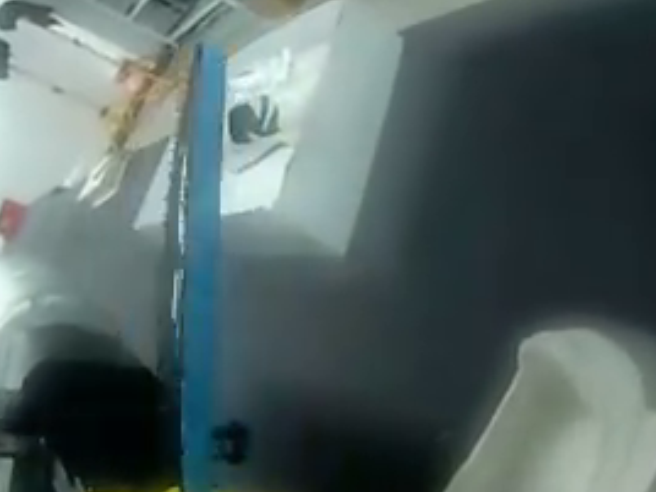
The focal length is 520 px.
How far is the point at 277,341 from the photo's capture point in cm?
54.4

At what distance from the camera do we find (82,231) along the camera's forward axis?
4.858ft

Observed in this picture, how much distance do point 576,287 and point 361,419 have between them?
0.676 feet

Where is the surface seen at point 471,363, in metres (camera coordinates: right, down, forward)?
(0.109, 0.083, 0.367)

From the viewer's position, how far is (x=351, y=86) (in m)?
0.537

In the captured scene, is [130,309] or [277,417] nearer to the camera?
[277,417]

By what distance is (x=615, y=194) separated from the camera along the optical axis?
331mm

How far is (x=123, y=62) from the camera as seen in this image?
4680 mm

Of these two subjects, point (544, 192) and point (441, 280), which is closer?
point (544, 192)

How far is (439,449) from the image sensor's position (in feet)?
1.151

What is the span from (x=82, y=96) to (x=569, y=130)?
15.778ft

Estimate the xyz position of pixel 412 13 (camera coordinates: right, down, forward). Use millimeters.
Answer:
(411, -1006, 2087)

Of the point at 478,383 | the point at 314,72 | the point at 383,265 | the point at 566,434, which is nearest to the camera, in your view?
the point at 566,434

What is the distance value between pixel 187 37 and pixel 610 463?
5.460m

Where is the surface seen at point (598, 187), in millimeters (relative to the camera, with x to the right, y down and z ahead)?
(202, -47, 344)

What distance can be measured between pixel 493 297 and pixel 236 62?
512 mm

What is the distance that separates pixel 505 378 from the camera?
1.115 feet

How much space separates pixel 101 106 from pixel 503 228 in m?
4.804

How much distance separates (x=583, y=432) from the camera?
0.209 m

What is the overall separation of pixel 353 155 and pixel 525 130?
18.6 cm

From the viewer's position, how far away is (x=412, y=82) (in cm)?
55.8

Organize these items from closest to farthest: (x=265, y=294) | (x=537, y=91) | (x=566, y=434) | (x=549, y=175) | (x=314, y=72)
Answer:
(x=566, y=434)
(x=549, y=175)
(x=537, y=91)
(x=314, y=72)
(x=265, y=294)
